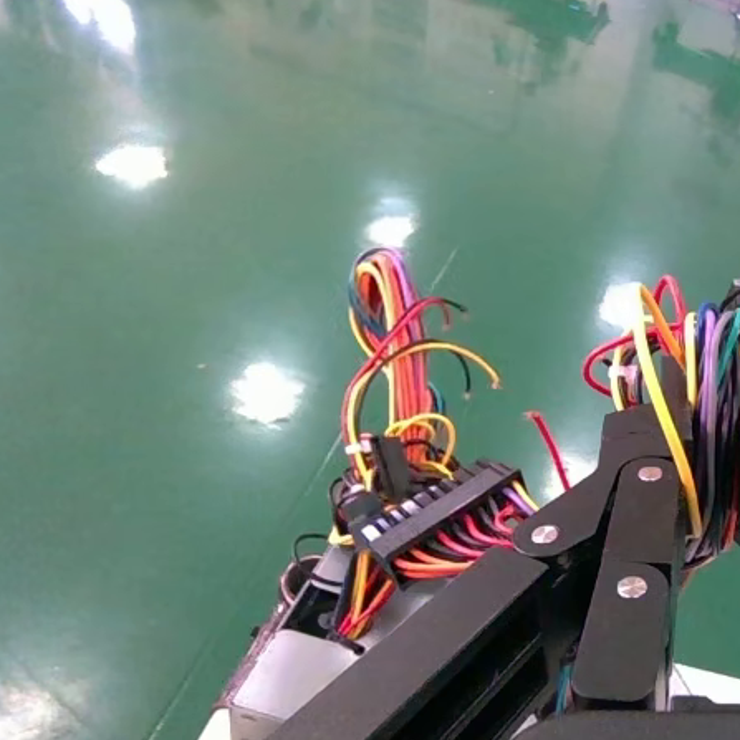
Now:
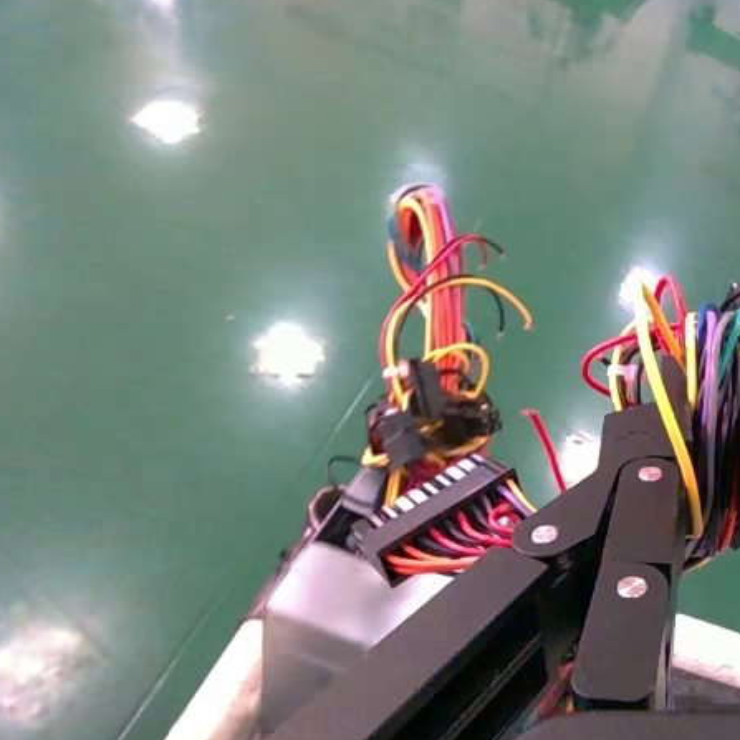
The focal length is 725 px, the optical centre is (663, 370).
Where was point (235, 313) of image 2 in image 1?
[208, 361]
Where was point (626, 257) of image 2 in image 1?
[603, 278]
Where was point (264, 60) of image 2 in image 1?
[226, 102]
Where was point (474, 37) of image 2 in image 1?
[438, 67]
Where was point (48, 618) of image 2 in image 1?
[24, 691]
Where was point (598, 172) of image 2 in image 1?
[570, 196]
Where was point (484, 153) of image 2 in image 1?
[454, 183]
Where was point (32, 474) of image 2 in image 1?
[2, 540]
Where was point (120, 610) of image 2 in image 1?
[100, 675]
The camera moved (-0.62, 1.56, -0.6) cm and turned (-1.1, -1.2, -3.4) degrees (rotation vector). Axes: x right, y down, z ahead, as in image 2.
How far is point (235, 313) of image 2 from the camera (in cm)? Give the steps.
Match in image 1: (208, 361)
Lens distortion: small
Without the rotation = (208, 361) rotated by (1.1, 1.2, 3.4) degrees = (230, 321)
Disparity in y = 321 - 313 = 8 px, too small to triangulate
Depth ≈ 160.6 cm
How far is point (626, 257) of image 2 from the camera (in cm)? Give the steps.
Match in image 1: (603, 278)
Lens distortion: small
Without the rotation = (603, 278) rotated by (1.1, 1.2, 3.4) degrees = (624, 261)
Disparity in y = 261 - 257 = 4 px, too small to triangulate
Depth ≈ 226.1 cm
